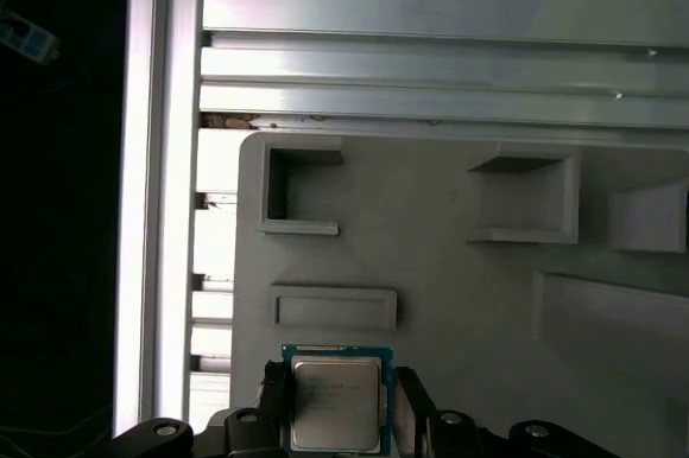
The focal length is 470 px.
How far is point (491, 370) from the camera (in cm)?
22.1
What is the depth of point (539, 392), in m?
0.221
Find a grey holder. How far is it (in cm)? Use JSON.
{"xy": [529, 182], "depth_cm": 21.6}
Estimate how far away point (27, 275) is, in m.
1.069
